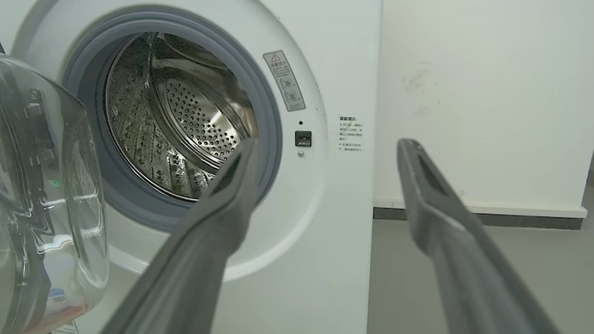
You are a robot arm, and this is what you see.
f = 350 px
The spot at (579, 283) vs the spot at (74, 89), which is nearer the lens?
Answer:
the spot at (74, 89)
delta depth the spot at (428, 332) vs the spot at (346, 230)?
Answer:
10.4 inches
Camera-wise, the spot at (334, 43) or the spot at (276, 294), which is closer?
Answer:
the spot at (334, 43)
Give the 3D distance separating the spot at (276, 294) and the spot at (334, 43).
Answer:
15.7 inches
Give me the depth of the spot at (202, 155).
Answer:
36.5 inches
